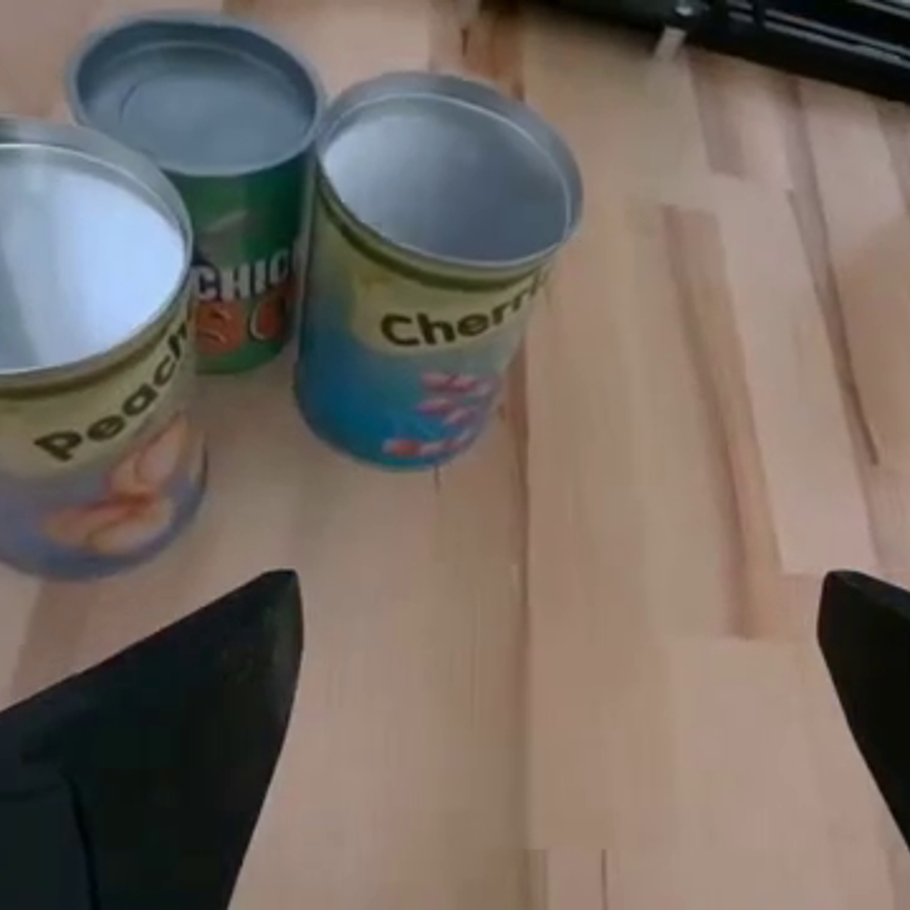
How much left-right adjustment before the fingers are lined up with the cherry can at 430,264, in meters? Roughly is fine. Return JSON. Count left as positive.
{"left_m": 0.03}
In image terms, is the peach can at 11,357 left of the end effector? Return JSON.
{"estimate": true}
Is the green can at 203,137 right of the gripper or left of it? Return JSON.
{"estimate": "left"}
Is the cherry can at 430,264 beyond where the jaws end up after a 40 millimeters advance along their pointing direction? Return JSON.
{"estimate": true}
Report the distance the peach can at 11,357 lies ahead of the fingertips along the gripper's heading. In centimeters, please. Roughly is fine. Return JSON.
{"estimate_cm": 5}
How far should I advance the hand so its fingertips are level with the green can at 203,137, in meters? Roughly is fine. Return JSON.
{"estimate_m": 0.13}
